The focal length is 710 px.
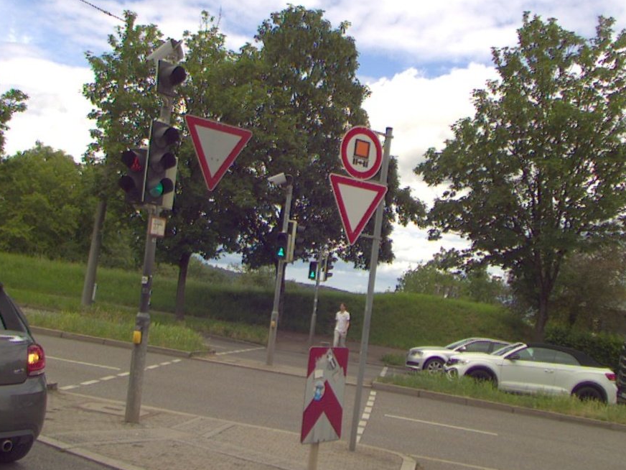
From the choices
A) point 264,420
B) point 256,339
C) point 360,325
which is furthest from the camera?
point 360,325

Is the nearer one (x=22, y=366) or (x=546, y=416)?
(x=22, y=366)

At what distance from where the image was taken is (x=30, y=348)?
4.83 m

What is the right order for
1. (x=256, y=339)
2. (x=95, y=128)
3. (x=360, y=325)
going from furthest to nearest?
1. (x=360, y=325)
2. (x=256, y=339)
3. (x=95, y=128)

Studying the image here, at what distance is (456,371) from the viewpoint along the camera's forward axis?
17.7 meters

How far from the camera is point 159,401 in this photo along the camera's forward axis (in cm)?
1013

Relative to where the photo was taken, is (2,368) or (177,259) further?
(177,259)

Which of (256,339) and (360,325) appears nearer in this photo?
(256,339)

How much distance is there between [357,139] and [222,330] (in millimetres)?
17477

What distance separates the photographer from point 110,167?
88.1 ft

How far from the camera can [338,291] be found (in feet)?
120

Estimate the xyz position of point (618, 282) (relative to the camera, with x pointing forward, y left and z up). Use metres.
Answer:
(30.52, -13.00, -1.97)

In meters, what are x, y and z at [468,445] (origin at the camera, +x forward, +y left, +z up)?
(10.52, -2.33, -3.05)

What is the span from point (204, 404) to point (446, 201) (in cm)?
1756

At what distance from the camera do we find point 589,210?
21.8m

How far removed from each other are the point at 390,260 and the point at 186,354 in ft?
53.0

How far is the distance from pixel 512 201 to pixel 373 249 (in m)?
8.52

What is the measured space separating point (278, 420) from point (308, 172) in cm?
1854

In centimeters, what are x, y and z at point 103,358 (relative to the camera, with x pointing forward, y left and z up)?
(1381, 417, -236)

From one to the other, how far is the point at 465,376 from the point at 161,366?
782 cm

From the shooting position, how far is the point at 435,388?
15.6 m

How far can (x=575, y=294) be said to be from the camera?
96.2ft

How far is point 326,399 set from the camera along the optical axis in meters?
5.75
